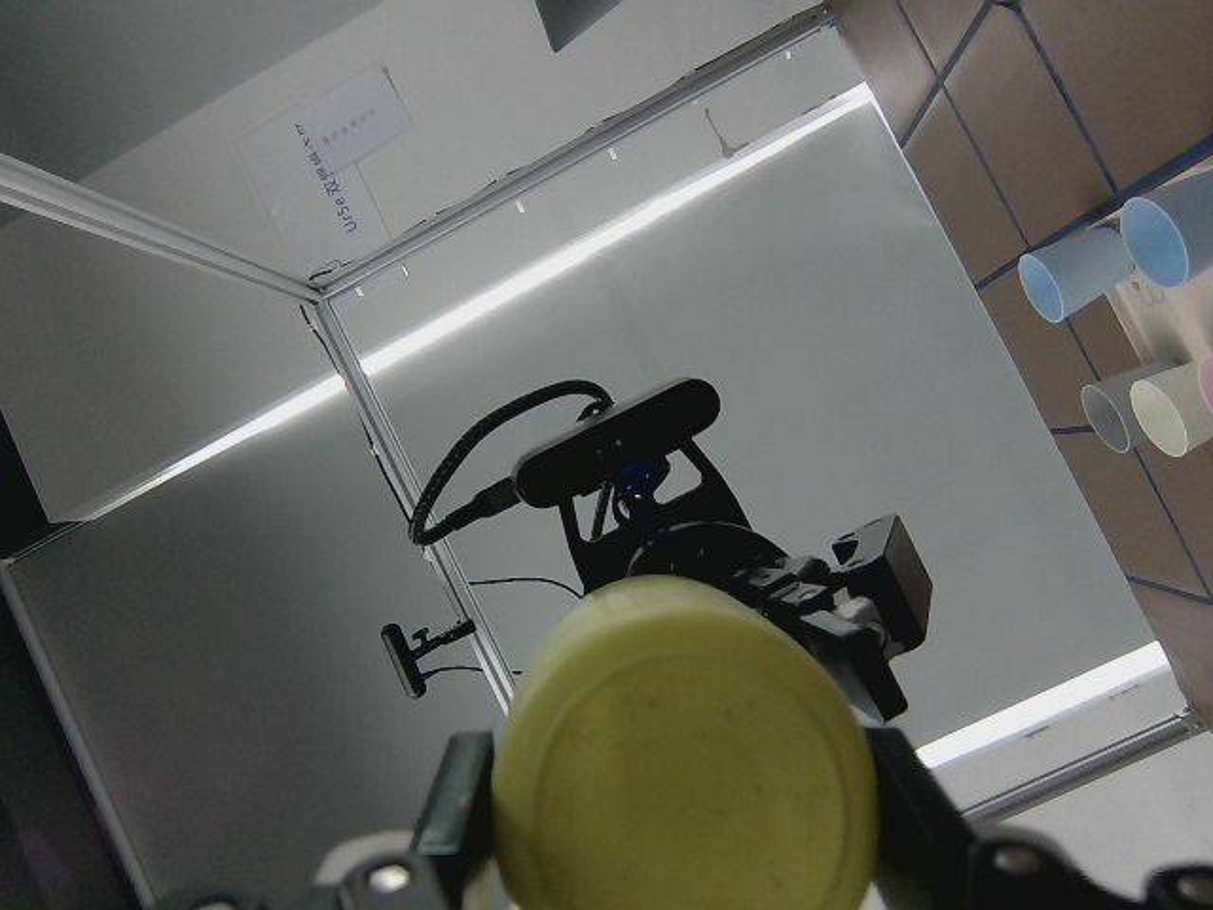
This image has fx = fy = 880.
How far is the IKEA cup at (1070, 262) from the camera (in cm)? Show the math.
True size ≈ 6.6 cm
Opposite edges: (1060, 241), (1090, 300)
Size in the image = √((1090 − 1060)² + (300 − 241)²) = 66 px
Distance from the camera = focal length × true size / size in the image = 880 × 6.6 / 66 = 88.0 cm
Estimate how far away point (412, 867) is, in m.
0.11
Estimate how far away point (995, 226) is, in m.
1.14
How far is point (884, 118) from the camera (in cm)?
137.2
